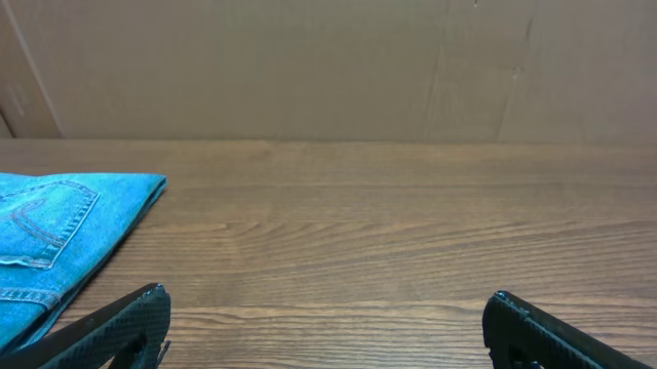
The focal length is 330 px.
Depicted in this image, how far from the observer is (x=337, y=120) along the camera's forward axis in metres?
0.605

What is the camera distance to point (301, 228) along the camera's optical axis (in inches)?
15.49

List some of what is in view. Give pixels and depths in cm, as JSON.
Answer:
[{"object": "brown cardboard wall", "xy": [329, 66], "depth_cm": 55.4}]

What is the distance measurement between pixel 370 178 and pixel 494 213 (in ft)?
0.573

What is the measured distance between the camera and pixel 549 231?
0.404m

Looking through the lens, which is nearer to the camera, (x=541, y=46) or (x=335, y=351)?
(x=335, y=351)

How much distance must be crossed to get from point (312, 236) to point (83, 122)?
49.7 centimetres

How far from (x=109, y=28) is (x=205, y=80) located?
156 mm

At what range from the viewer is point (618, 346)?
271 millimetres

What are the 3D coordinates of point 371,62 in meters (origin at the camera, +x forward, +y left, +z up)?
(0.554, -0.069, 0.205)

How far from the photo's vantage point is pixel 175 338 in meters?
0.263

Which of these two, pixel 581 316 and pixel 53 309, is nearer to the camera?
pixel 53 309

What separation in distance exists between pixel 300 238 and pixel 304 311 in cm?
9.9

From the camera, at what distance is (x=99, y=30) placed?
0.510 metres

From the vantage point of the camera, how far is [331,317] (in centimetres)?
28.6

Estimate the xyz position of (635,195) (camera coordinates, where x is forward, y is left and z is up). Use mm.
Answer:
(484, -450, -15)

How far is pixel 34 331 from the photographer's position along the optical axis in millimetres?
255
